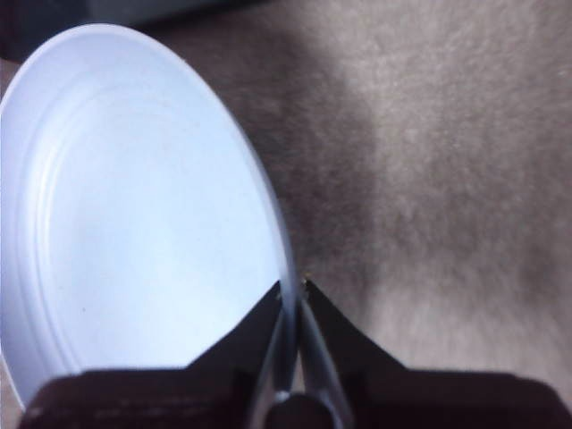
In camera coordinates, the surface at (120, 248) has a depth of 19 centimeters.
The surface at (339, 203) has a depth from the camera of 16 centimeters.
For the surface at (96, 219) versus the surface at (559, 308), closer to the camera is the surface at (559, 308).
The direct distance between the surface at (120, 248) and the surface at (96, 219) works out to 2 centimeters.
The distance from the camera to the surface at (196, 31) is 18 centimeters.
